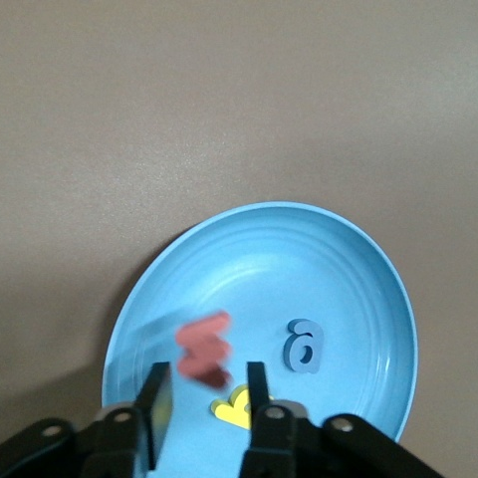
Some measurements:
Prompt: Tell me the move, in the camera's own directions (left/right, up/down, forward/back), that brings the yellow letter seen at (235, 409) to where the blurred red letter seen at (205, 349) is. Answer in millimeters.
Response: left by 17, then up by 37, then back by 3

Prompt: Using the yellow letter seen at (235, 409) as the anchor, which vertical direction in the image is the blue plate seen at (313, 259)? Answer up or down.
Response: up

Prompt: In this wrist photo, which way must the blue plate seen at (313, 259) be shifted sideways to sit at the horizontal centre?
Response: left

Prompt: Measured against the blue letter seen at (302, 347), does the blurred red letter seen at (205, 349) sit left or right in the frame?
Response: left

